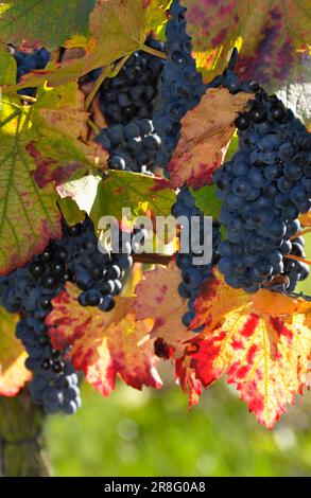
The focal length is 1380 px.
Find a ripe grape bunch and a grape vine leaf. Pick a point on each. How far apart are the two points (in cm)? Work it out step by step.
Ripe grape bunch: pixel (187, 259), depth: about 107.2 cm
Grape vine leaf: pixel (120, 194), depth: about 107.9 cm
Difference in the image plane: about 7.3 cm
Depth difference = 107.9 - 107.2 = 0.7 cm
Total distance = sqrt(difference in the image plane^2 + depth difference^2) = sqrt(7.3^2 + 0.7^2) = 7.3 cm
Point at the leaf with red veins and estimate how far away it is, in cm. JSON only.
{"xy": [104, 342], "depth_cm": 118.5}
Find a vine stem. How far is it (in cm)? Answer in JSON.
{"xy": [104, 76], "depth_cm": 111.8}
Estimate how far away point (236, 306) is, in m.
1.09
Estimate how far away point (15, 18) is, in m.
1.06
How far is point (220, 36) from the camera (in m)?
0.97
